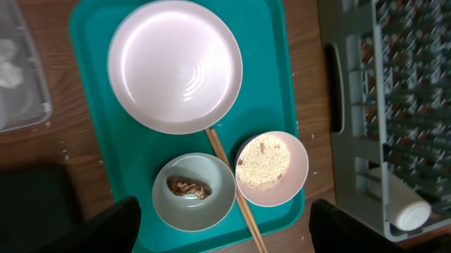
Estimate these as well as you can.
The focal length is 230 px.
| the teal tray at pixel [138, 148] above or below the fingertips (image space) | above |
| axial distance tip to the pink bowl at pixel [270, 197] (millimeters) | 214 |
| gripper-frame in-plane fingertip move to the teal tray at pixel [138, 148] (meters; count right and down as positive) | -0.13, 0.11 |
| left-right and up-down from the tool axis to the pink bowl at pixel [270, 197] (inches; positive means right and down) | 3, 8 |
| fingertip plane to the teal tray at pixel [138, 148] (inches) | 9 |
